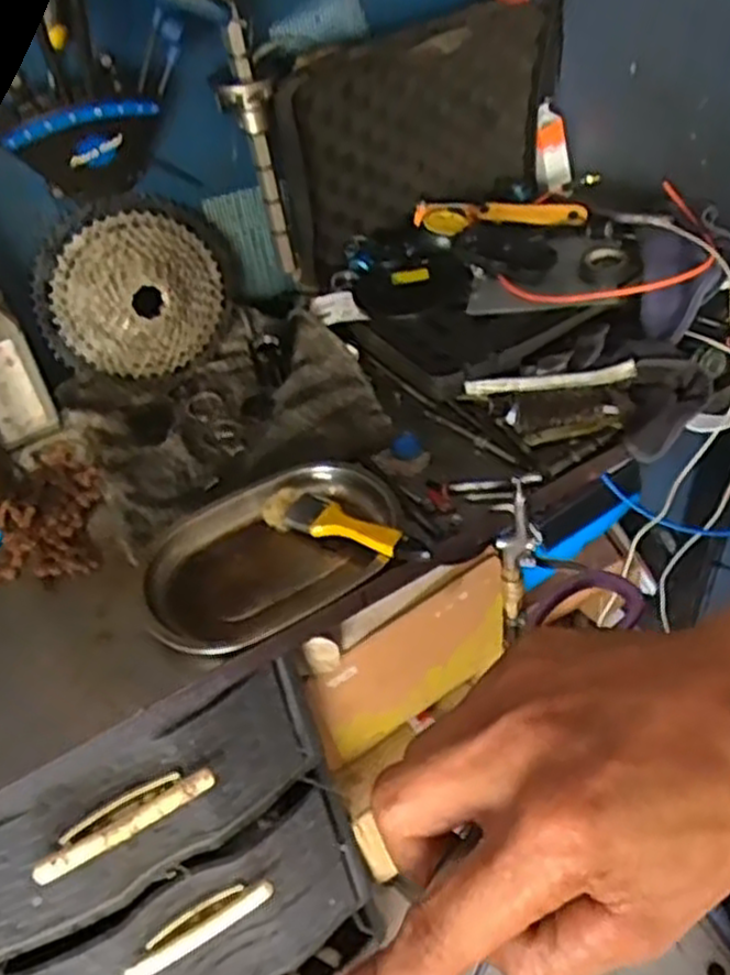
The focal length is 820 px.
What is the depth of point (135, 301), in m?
0.81
